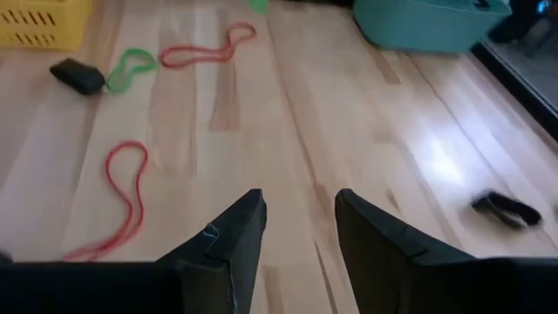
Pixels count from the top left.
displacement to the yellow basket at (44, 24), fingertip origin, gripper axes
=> Measured from the fingertips in the gripper frame, the yellow basket at (44, 24) lies 22.9 cm left, 7.7 cm up and 19.3 cm forward.
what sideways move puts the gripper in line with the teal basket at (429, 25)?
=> To be in line with the teal basket at (429, 25), the fingertips should slide 19.8 cm right.
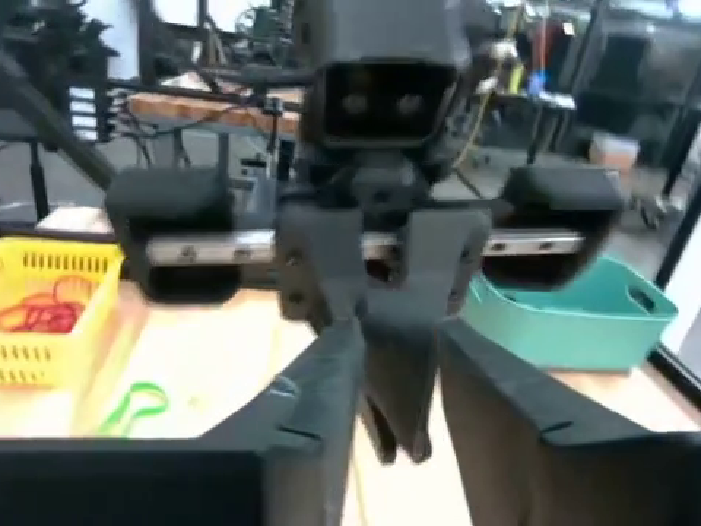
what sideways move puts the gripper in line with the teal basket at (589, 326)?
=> To be in line with the teal basket, the fingertips should slide 20.5 cm right.
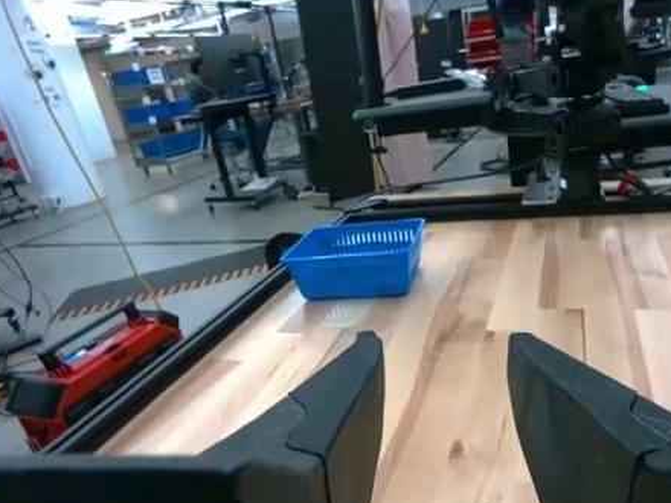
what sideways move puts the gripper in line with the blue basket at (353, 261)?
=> To be in line with the blue basket at (353, 261), the fingertips should slide 6.5 cm left.
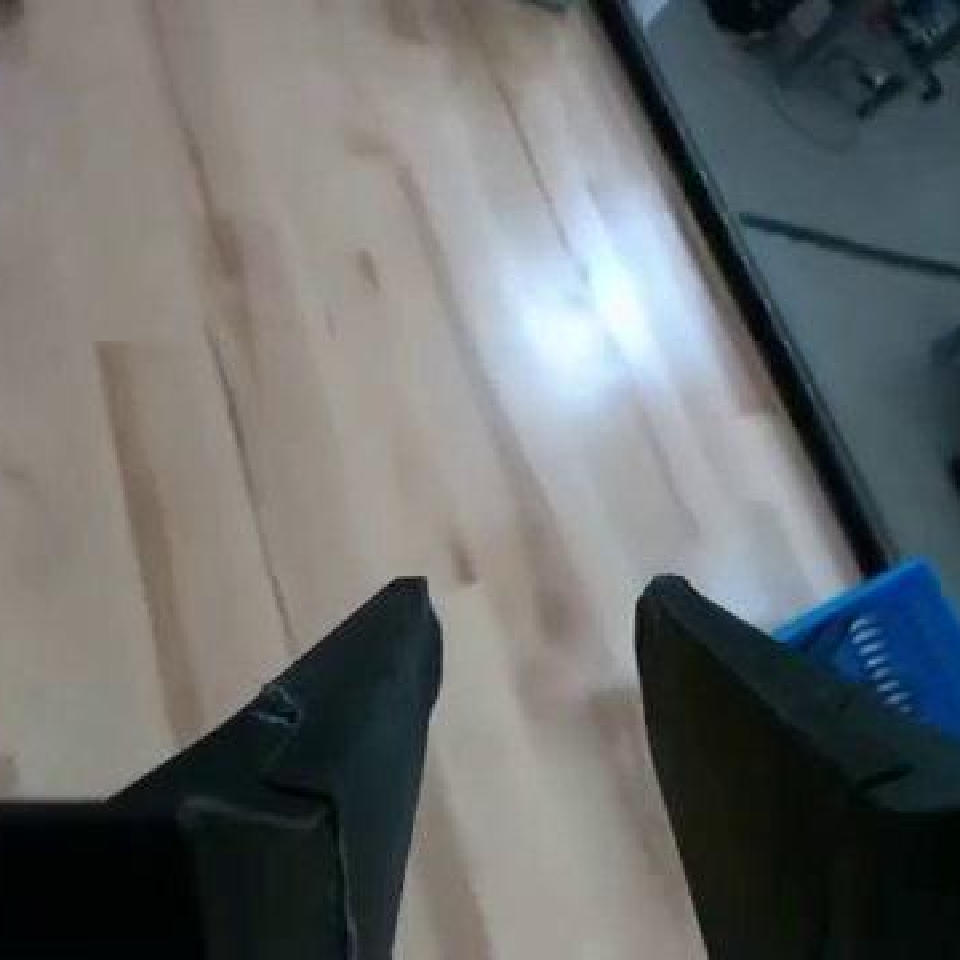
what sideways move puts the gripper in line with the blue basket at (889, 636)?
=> To be in line with the blue basket, the fingertips should slide 21.0 cm right.
